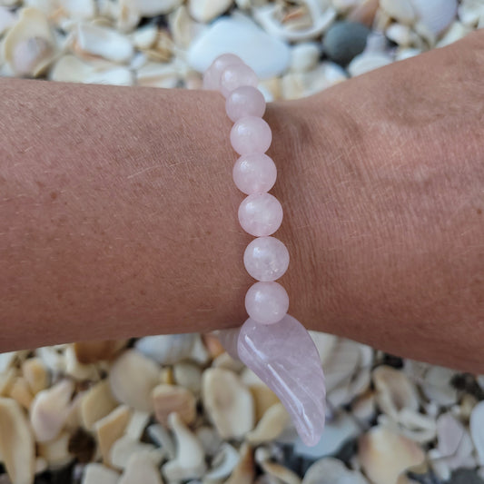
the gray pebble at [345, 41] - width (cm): 1.3
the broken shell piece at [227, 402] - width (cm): 1.1
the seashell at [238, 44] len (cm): 2.6
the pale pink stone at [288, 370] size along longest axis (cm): 2.6
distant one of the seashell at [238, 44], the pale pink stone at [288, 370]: seashell
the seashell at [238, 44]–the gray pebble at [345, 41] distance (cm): 3.0
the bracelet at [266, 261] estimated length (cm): 7.8
